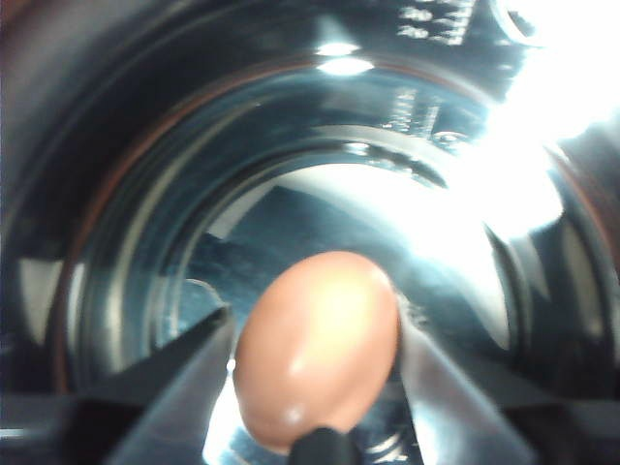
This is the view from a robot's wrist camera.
Estimate the true distance between the spot at (295, 294) and the egg located at (316, 349).
Answer:
1.4 cm
Estimate the true distance between the spot at (139, 264) and the spot at (53, 164).
Answer:
5.1 cm
Estimate the true distance between the spot at (27, 248) and the spot at (268, 429).
Answer:
8.4 cm
Estimate the true distance between the spot at (491, 177) and the spot at (343, 365).
Answer:
9.1 cm
If I'm looking through this camera, how far away is the egg located at (316, 349)?
Answer:
10.4 cm
Identify the one closer to the camera: the spot at (491, 177) or the spot at (295, 294).
Answer:
the spot at (295, 294)
How far away does the spot at (343, 365) sit from the point where this was shot?
Answer:
10.5 cm
